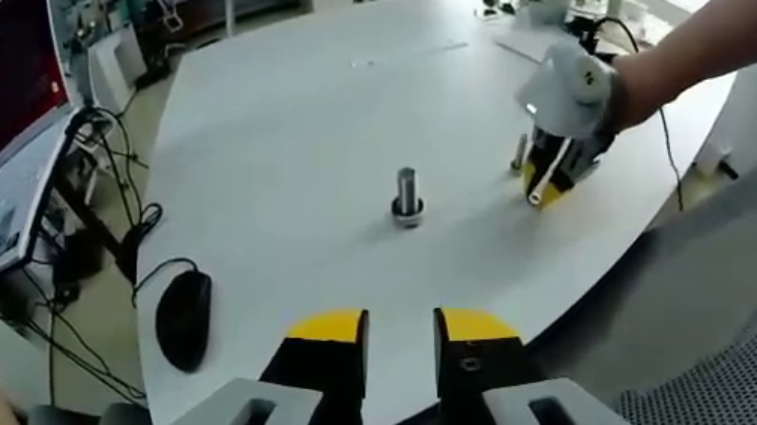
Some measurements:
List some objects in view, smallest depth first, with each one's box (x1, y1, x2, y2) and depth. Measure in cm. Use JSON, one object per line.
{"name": "black computer mouse", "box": [156, 270, 212, 372], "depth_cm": 24.8}
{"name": "metal bolt", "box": [397, 168, 419, 216], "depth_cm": 31.3}

